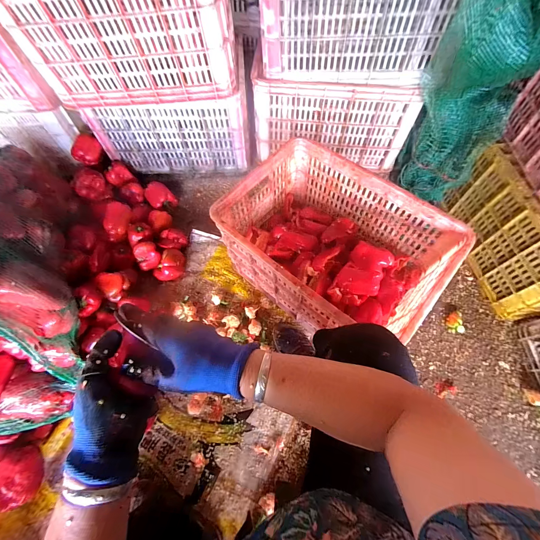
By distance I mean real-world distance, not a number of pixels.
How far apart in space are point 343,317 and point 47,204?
806 millimetres

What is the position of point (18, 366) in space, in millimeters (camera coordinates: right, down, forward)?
(-631, 243, 679)

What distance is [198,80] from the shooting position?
0.71 m

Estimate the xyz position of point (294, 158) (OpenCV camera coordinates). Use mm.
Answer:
(71, -325, 787)

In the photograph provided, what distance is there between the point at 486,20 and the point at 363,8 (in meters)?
0.26

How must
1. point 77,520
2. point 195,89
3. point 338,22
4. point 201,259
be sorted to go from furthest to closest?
point 201,259, point 195,89, point 338,22, point 77,520

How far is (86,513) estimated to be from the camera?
0.25m

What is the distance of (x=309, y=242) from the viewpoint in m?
0.78

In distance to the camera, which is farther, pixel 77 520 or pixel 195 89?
pixel 195 89

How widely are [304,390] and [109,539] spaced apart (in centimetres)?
22.9

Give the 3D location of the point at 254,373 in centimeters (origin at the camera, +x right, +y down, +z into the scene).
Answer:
(-1.8, 11.8, 30.7)

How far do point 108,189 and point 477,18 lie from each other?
106.7 centimetres

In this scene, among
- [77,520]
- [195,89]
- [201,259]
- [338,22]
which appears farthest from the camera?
[201,259]

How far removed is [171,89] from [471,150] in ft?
2.86

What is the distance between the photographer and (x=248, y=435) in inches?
26.92

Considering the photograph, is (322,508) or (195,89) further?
(195,89)

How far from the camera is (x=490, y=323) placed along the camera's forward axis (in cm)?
80.1

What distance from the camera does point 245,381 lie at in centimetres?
30.4

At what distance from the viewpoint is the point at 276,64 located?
74.0cm

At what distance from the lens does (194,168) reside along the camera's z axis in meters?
1.01

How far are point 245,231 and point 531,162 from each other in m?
0.75

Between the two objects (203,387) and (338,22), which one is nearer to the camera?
(203,387)

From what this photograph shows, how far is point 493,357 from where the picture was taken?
29.83 inches
